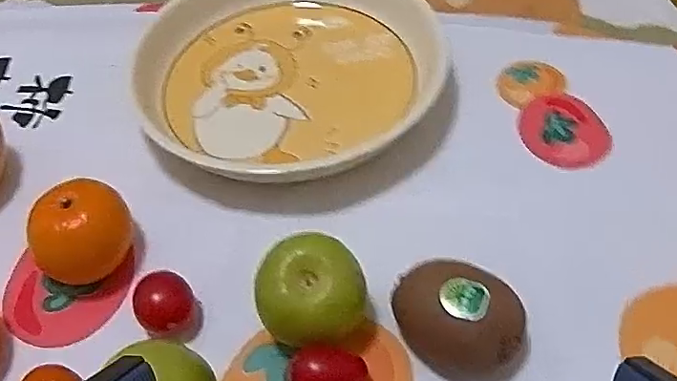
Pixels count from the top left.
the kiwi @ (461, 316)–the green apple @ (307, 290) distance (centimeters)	6.9
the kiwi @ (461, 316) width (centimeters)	6.5
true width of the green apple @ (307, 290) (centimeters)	5.1
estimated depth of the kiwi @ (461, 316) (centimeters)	31.0
